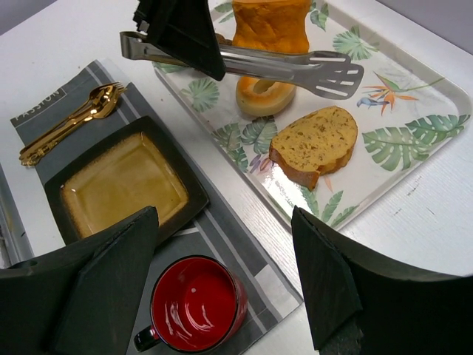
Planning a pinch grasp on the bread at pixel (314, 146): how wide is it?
116 mm

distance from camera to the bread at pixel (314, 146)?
381 mm

